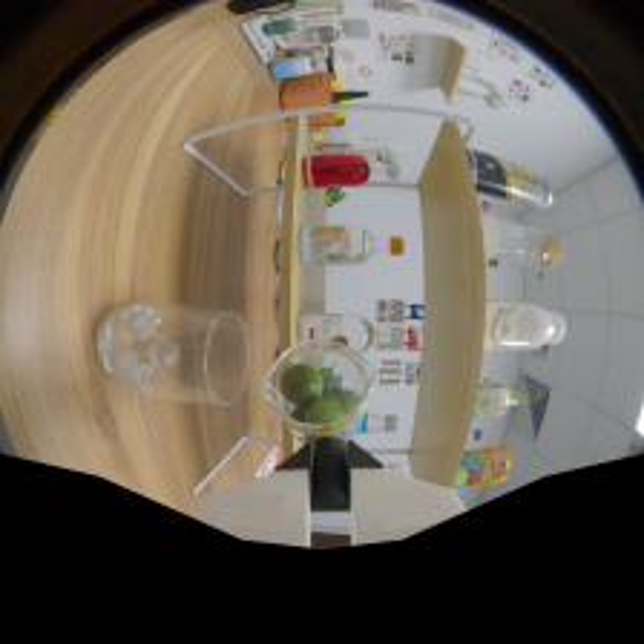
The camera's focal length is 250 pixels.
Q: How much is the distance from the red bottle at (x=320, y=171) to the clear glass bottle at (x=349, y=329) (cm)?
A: 16.2 centimetres.
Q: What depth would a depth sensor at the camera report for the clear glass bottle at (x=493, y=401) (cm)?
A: 20.8 centimetres.
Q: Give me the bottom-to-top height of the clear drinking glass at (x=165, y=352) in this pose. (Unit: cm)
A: 13.6 centimetres.
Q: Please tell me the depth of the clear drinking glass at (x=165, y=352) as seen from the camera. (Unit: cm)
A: 12.8 centimetres.
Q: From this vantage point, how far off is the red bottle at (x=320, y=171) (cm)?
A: 22.1 centimetres.
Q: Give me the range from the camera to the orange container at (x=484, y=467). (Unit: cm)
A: 20.9 centimetres.
